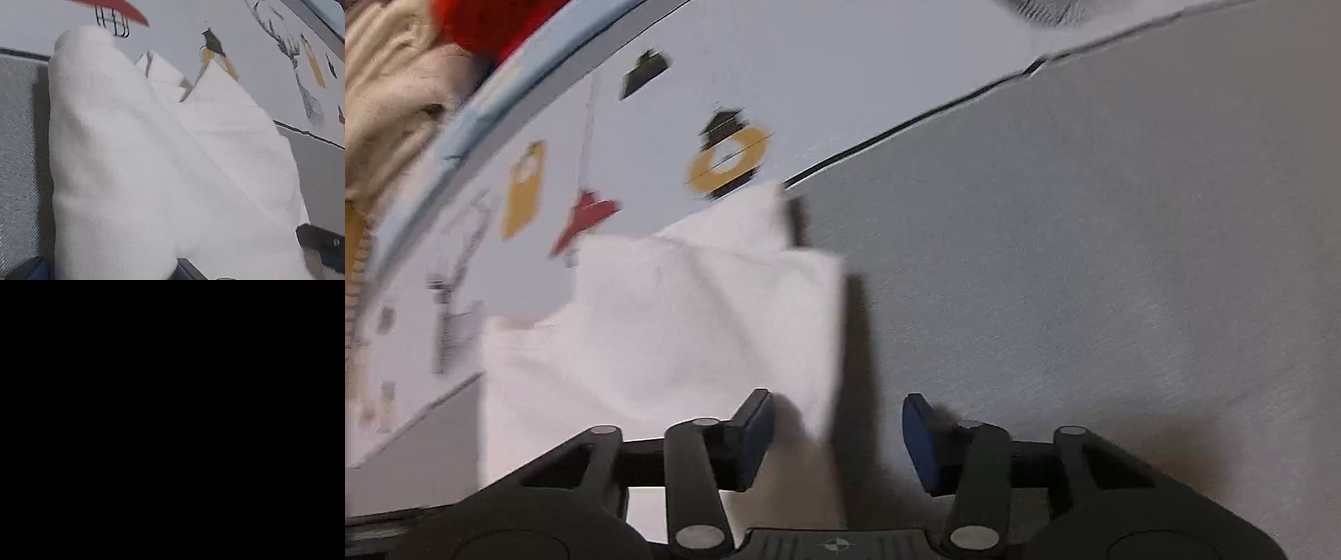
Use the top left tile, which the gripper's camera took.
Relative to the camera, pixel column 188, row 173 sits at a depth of 7.0 in.
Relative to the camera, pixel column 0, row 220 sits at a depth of 5.5 in.
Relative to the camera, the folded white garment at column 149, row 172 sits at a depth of 6.0 in.
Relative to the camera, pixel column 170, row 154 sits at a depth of 6.7 in.
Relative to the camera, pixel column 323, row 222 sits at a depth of 16.3 in.
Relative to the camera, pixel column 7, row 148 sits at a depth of 6.1 in.
